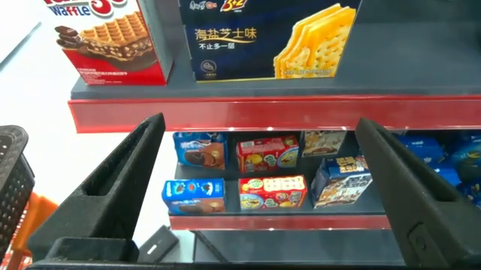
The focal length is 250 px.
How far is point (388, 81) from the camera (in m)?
0.265
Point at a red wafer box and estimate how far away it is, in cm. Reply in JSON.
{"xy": [99, 26], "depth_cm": 21.9}
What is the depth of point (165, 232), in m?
0.968
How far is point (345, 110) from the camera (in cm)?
26.9
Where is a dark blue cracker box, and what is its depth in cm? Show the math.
Location: (192, 196)
Endpoints: (162, 198), (224, 195)
Apparent size = sqrt((224 - 162)**2 + (198 - 195)**2) = 62 px
Actual size ~ 12.9 cm
Depth = focal length * actual size / apparent size = 250 * 12.9 / 62 = 52.0 cm
